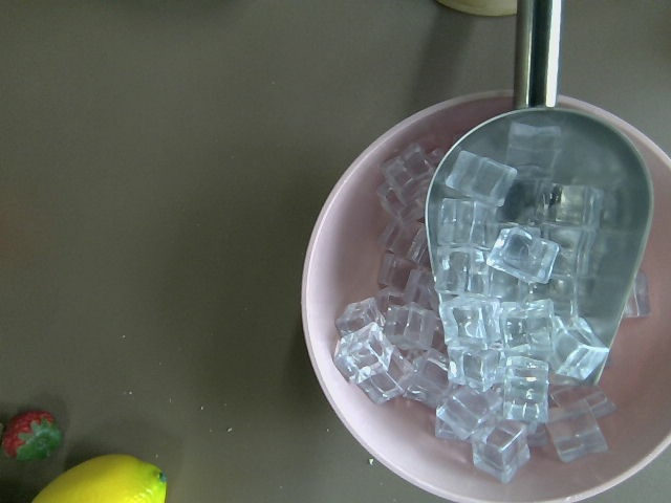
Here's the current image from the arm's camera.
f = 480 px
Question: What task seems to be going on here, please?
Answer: Scooping clear ice-like cubes

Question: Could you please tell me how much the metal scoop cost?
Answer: I'm afraid I can't tell the scoop's price from a photo.

Question: What distance separates the spot at pixel (x=504, y=289) from the camera in centimetres?
Answer: 24.0 centimeters

Question: How far off is the spot at pixel (x=604, y=78) from whoever took this picture in centimetres?
Answer: 32.5 centimeters

Question: If I'm looking through this camera, how far away is the pink bowl at pixel (x=315, y=303) in centimetres?
Answer: 24.4 centimeters

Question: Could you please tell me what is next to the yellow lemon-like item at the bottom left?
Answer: A red strawberry-like item

